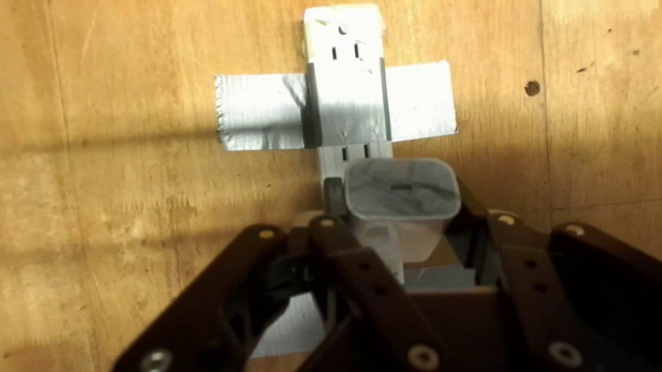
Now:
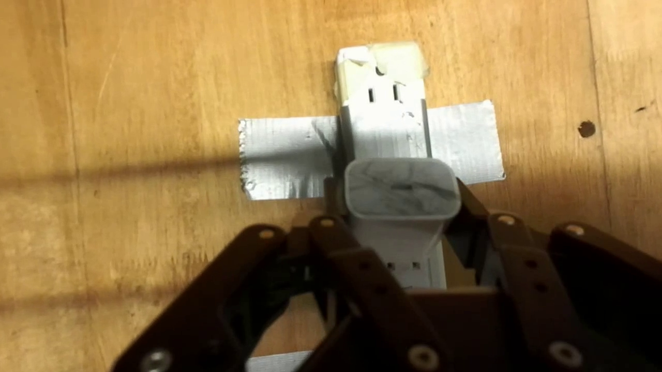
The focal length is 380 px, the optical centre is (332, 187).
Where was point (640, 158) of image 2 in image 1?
[578, 115]
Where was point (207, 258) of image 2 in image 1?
[188, 204]
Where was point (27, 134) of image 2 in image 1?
[16, 87]
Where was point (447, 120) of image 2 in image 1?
[406, 78]
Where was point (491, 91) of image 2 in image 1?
[447, 52]
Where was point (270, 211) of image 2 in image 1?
[245, 160]
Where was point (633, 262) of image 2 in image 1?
on the gripper
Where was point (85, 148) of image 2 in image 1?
[72, 100]
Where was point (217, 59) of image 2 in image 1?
[193, 17]
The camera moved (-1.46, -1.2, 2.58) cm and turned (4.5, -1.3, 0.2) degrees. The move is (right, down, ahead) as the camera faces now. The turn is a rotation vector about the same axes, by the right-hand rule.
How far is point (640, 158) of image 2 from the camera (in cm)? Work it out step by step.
Same point in image 1: (578, 115)
Lens distortion: small
Without the rotation = (578, 115) rotated by (-4.5, 1.3, -0.2) degrees = (587, 144)
Disparity in x = 587 − 640 = -53 px
Pixels from centre = 587 − 332 = 255 px
Depth = (focal length × move right − pixels from centre × move ahead) / disparity = (380 × (-1.46) − 255 × 2.58) / (-53) = (-554.8 − 657.9) / (-53) = -1212.7 / (-53) = 22.9 cm
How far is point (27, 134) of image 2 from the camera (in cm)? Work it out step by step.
Same point in image 1: (16, 87)
Lens distortion: small
Without the rotation = (16, 87) rotated by (-4.5, 1.3, -0.2) degrees = (35, 121)
Disparity in y = 121 − 134 = -13 px
Pixels from centre = 121 − 187 = -66 px
Depth = (focal length × move down − pixels from centre × move ahead) / disparity = (380 × (-1.2) − (-66) × 2.58) / (-13) = (-456 − (-170.28)) / (-13) = -285.72 / (-13) = 22.0 cm
